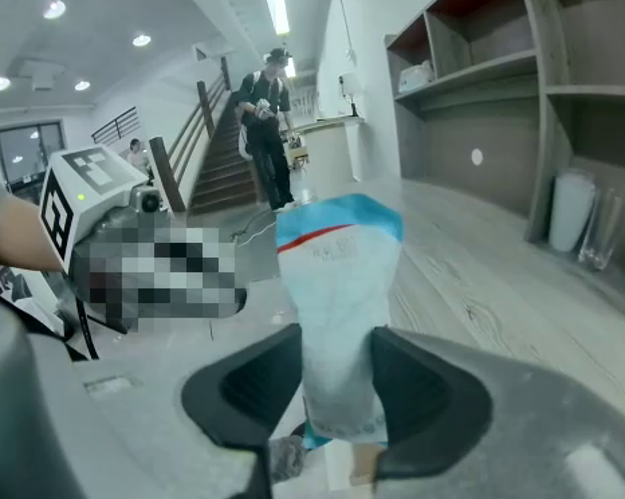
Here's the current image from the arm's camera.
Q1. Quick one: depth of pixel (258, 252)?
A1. Approximately 147.3 centimetres.

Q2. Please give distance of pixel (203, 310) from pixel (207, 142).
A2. Roughly 465.1 centimetres in a straight line.

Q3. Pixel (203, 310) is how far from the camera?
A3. Approximately 15.3 centimetres.

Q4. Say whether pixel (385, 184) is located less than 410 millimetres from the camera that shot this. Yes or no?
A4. No.

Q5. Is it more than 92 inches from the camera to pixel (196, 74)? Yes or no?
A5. Yes.

